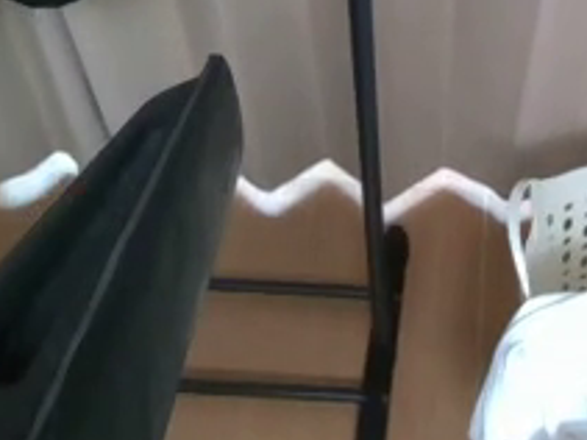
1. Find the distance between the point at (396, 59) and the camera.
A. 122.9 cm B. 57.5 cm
A
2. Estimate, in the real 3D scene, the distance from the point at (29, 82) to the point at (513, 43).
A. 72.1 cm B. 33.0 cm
A
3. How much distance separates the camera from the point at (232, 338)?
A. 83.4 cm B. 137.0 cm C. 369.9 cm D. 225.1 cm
B
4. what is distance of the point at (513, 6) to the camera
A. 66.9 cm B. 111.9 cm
B
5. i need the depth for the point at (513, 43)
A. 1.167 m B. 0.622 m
A
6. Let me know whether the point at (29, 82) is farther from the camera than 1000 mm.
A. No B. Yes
B
